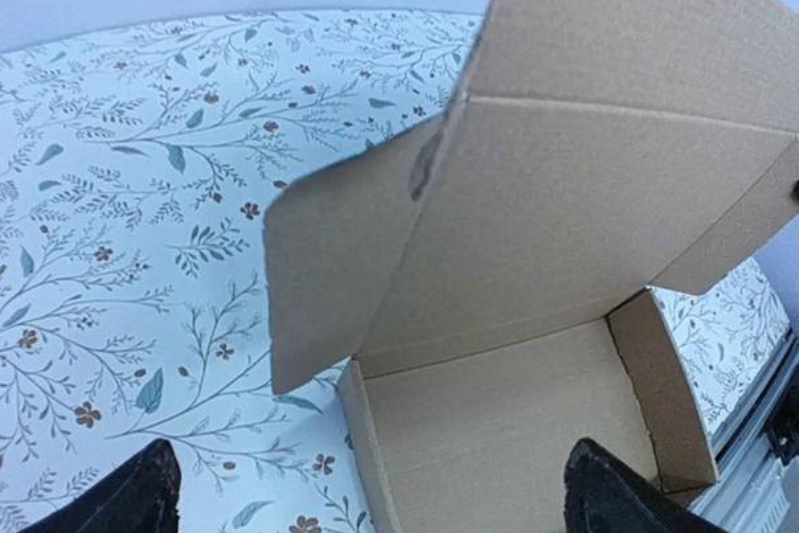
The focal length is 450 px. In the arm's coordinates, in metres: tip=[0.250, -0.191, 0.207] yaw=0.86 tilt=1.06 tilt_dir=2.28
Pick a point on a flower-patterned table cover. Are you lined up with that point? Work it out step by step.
Flower-patterned table cover: pixel (125, 155)
Going straight down, the gripper lands at: (289, 497)
Gap right in the picture ≈ -0.181 m
Gap up in the picture ≈ 0.264 m
Picture right, in the arm's axes = (cos(yaw), sin(yaw)) = (cos(0.86), sin(0.86)) = (0.652, 0.758)
Picture up, in the arm's axes = (-sin(yaw), cos(yaw)) = (-0.758, 0.652)
Move = gap right * picture right + gap up * picture up = -0.181 * (0.652, 0.758) + 0.264 * (-0.758, 0.652) = (-0.318, 0.035) m
Target = tip + move = (0.250, -0.191) + (-0.318, 0.035) = (-0.068, -0.156) m
Length of the move = sqrt((-0.318)^2 + 0.035^2) = 0.320 m
Lined up (within 0.02 m)? 0.320 >= 0.02, so no
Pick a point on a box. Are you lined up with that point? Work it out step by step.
Box: pixel (609, 155)
Going straight down, the gripper lands at: (289, 497)
Gap right in the picture ≈ 0.086 m
Gap up in the picture ≈ 0.104 m
Picture right, in the arm's axes = (cos(yaw), sin(yaw)) = (cos(0.86), sin(0.86)) = (0.652, 0.758)
Picture up, in the arm's axes = (-sin(yaw), cos(yaw)) = (-0.758, 0.652)
Move = gap right * picture right + gap up * picture up = 0.086 * (0.652, 0.758) + 0.104 * (-0.758, 0.652) = (-0.023, 0.133) m
Target = tip + move = (0.250, -0.191) + (-0.023, 0.133) = (0.227, -0.058) m
Length of the move = sqrt((-0.023)^2 + 0.133^2) = 0.135 m
Lined up (within 0.02 m)? 0.135 >= 0.02, so no
